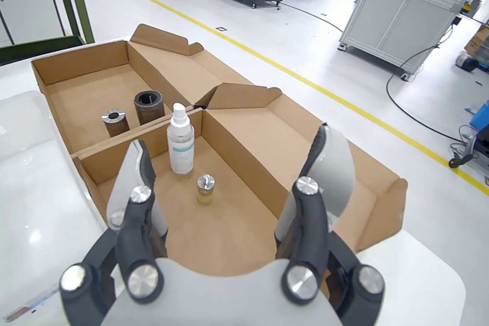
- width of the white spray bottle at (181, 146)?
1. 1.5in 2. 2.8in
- 1. 1.5in
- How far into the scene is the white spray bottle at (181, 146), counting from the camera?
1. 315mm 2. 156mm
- 1. 315mm
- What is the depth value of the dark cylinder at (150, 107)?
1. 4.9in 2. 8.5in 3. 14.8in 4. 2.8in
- 3. 14.8in
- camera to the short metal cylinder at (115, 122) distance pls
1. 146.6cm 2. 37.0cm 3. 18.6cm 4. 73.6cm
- 2. 37.0cm
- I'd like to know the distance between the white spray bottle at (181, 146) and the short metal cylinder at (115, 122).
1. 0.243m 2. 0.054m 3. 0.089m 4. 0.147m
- 4. 0.147m
